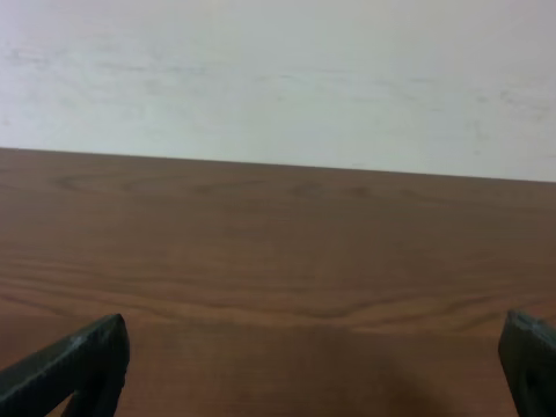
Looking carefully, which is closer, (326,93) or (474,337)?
(474,337)

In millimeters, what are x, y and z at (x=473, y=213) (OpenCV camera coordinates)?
(273, 7, 502)

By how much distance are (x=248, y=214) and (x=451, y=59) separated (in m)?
0.374

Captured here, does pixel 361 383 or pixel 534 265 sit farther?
pixel 534 265

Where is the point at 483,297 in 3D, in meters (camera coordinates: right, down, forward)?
(0.206, 0.089, 0.358)

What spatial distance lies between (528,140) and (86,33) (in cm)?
69.9

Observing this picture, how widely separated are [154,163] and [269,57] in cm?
24.6

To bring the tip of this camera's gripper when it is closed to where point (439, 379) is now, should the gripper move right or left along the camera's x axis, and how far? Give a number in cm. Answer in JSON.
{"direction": "right", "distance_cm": 11.6}

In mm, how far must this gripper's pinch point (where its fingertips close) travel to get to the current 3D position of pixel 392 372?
228

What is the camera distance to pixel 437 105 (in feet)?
1.856

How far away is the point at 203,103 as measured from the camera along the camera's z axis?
595 mm

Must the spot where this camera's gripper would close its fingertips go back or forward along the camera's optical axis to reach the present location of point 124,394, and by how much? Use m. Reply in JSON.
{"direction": "forward", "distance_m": 0.178}

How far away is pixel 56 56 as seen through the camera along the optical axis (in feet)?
1.891

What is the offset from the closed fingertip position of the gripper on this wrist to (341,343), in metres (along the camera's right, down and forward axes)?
(0.045, 0.078, 0.216)

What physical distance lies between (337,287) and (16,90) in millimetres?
575

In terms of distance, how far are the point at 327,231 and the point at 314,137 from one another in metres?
0.206

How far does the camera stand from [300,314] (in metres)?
0.338

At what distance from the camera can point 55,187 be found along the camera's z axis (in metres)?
0.539

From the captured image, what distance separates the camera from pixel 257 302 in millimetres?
351

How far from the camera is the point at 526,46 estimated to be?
1.682ft

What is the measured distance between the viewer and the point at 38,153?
641 mm

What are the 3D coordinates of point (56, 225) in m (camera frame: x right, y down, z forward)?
(-0.256, 0.020, 0.458)

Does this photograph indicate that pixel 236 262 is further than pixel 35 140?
No

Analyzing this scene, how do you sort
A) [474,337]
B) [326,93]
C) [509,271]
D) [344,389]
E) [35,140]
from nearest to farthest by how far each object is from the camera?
[344,389] → [474,337] → [509,271] → [326,93] → [35,140]

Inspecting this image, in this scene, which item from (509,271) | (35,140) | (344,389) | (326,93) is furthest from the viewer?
(35,140)

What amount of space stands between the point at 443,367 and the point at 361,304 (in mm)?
89

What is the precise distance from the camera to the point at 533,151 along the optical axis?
1.925ft
